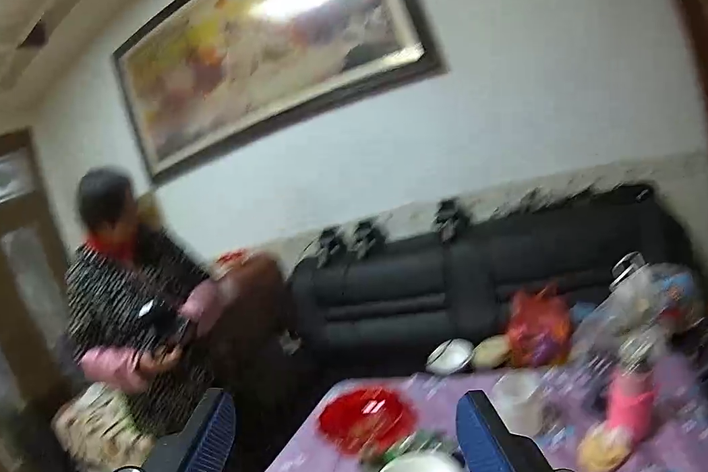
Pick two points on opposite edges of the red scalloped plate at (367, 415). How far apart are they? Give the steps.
Real size ≈ 21.4 cm
Opposite edges: (319, 430), (413, 408)
Size in the image = √((413 - 319)² + (430 - 408)²) = 97 px
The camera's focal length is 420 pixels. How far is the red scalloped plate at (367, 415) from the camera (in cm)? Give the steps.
Distance from the camera = focal length × real size / size in the image = 420 × 21.4 / 97 = 92.7 cm
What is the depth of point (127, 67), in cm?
216.7
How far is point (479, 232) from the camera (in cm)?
170.3
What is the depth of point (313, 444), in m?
0.891
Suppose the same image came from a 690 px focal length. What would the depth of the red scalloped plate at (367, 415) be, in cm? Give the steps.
Distance from the camera = focal length × real size / size in the image = 690 × 21.4 / 97 = 152.2 cm
